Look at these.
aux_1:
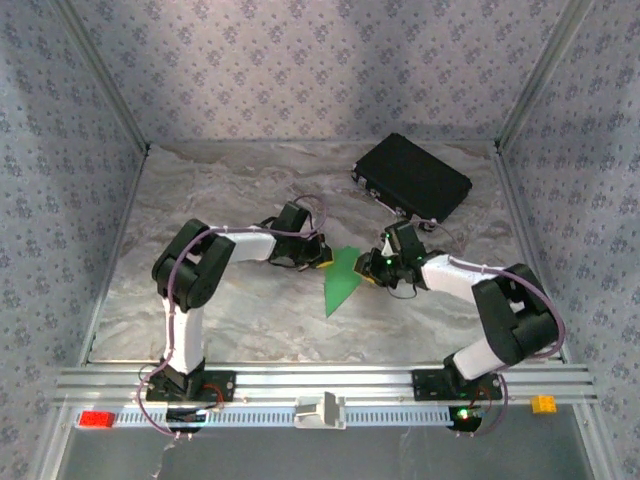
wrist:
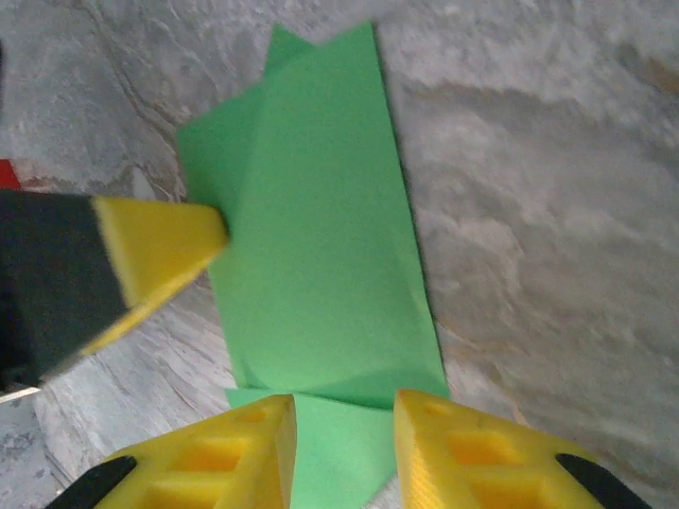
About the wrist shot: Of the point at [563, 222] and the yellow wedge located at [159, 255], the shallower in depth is the point at [563, 222].
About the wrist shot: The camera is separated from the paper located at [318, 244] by 12 cm.
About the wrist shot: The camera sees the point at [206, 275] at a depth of 17 cm.
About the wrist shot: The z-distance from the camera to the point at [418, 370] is 11 cm.
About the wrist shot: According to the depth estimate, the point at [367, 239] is 11 cm from the camera.
